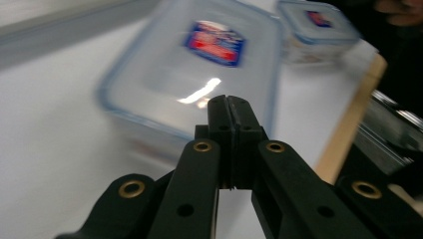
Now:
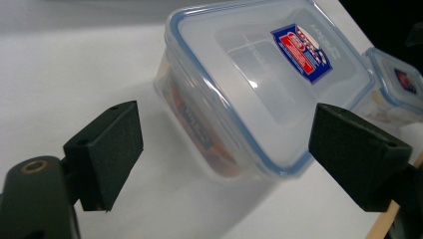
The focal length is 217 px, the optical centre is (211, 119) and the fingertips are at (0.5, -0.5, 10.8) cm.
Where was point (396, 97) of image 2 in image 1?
[310, 36]
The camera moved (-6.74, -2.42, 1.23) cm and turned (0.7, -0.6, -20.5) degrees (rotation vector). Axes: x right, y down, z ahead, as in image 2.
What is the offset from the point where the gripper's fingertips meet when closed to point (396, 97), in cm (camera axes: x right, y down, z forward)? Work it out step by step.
In image 1: (310, 36)
Lens distortion: small
Corrected for the turn = (310, 36) rotated by (-0.7, 0.6, 20.5) degrees = (335, 79)
Disparity in x = 335 - 396 = -61 px
Pixels from centre = 335 - 211 = 124 px
Depth = (focal length · move right - pixels from centre · move ahead) / disparity = (217 · (-6.74) - 124 · 1.23) / (-61) = (-1462.58 - 152.52) / (-61) = -1615.1 / (-61) = 26.5 cm
Right of the camera ≈ 22.8 cm
Down from the camera ≈ -2.8 cm
From the fingertips = (right, down, depth) - fingertips = (22.8, -2.8, 26.5) - (0.5, -0.5, 10.8) = (22.3, -2.3, 15.7) cm
Is that point where the fingertips would close? no
